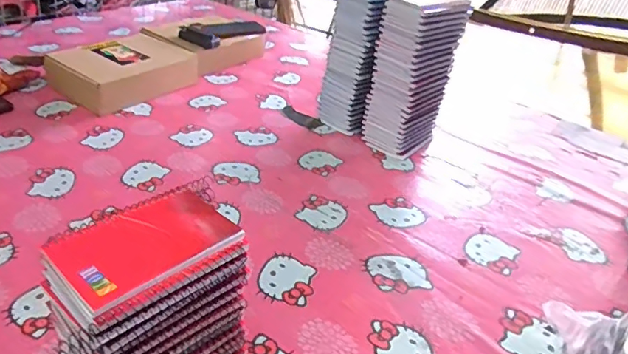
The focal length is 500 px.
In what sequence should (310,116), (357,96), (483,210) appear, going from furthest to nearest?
(310,116), (357,96), (483,210)

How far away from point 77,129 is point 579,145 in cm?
101.8

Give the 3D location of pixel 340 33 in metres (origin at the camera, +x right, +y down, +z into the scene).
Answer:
(0.050, -0.276, 0.952)

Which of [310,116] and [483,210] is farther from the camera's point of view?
[310,116]

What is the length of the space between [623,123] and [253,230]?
4.547ft

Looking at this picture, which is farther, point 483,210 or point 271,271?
point 483,210

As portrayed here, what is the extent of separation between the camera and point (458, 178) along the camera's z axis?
933 millimetres

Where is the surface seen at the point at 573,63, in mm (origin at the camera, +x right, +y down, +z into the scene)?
(828, -368, 1682)

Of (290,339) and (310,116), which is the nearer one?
(290,339)

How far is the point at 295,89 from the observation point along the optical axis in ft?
3.88

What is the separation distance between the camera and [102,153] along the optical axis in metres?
0.85

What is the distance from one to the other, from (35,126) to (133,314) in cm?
71.4

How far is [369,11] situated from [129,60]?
0.52 meters

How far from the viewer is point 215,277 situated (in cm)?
38.4

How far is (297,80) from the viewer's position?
1.24 meters

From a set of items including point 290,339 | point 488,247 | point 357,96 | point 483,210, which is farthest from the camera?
point 357,96

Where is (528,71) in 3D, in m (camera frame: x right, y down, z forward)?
(0.705, -0.354, 1.716)

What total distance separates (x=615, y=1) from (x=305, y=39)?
960mm

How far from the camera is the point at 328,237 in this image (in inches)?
29.30

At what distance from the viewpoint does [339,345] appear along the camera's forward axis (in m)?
0.59

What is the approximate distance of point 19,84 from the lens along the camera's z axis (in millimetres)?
999

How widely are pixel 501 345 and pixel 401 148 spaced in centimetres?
42.7

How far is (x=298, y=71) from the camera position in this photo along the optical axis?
1.30 m
